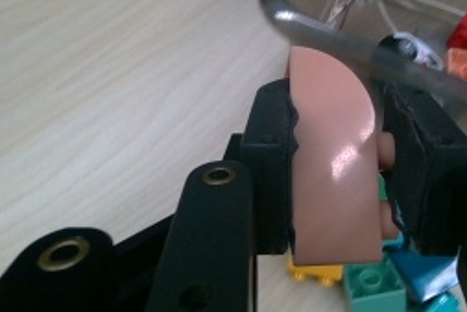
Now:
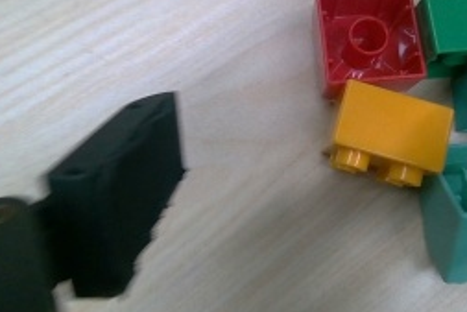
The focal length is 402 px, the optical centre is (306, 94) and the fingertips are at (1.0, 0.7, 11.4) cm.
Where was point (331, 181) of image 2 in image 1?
[291, 286]
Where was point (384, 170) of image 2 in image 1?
[319, 279]
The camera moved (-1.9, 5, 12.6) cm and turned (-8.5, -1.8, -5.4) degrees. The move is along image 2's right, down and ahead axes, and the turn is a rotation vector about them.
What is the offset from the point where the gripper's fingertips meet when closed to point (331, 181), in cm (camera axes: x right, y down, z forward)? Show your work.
Match in image 1: (291, 286)
Lens distortion: small
With the camera's turn undone = (291, 286) rotated by (8.5, 1.8, 5.4) degrees = (290, 216)
Shift in x = 290 - 331 = -41 px
Pixels from centre = 290 - 306 = -16 px
Depth = (focal length * move right - pixels from centre * move ahead) / shift = (402 * (-1.9) - (-16) * 12.6) / (-41) = (-763.8 - (-201.6)) / (-41) = -562.2 / (-41) = 13.7 cm
Right of the camera = (x - centre x) * depth / focal length = (331 - 306) * 13.7 / 402 = 0.9 cm
Down from the camera = (y - centre y) * depth / focal length = (181 - 94) * 13.7 / 402 = 3.0 cm
Offset = (right, down, depth) - fingertips = (0.9, 3.0, 13.7) - (1.0, 0.7, 11.4) = (-0.1, 2.3, 2.3) cm
Between the fingers? no
